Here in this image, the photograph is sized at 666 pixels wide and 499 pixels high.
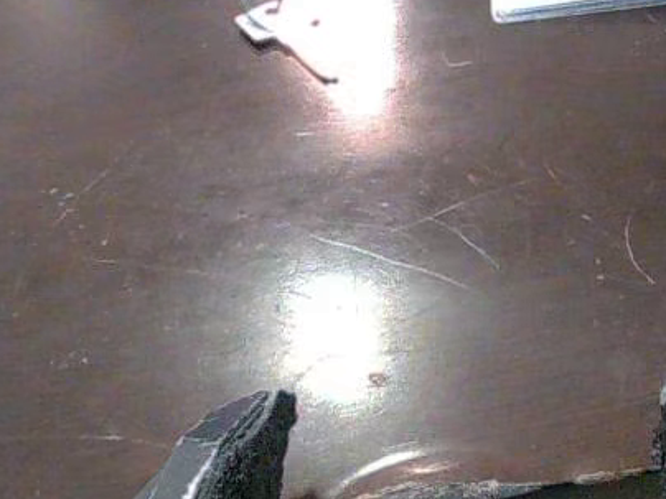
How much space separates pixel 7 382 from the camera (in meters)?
0.162

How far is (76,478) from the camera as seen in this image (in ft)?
0.465

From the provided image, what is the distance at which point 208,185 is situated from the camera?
193 mm

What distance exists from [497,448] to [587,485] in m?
0.018

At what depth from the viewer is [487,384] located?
137 mm

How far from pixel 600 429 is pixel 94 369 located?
0.371 ft

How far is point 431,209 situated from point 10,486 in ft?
0.379

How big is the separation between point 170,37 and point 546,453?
19.4cm

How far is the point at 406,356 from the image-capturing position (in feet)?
0.476

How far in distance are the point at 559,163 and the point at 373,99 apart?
0.196ft

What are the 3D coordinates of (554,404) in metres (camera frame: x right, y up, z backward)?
(0.045, -0.031, -0.131)

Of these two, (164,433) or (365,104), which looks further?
(365,104)

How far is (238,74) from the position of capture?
22.4 cm

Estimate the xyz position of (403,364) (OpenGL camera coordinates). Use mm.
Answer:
(15, -25, -144)

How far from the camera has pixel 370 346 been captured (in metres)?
0.149

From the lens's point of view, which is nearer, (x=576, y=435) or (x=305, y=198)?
(x=576, y=435)

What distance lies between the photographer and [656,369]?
5.17 inches

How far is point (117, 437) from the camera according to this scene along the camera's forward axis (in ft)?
0.479

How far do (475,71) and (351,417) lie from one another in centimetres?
11.5

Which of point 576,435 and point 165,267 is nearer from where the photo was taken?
point 576,435

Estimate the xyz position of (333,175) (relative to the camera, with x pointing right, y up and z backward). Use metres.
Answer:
(0.000, 0.020, -0.186)
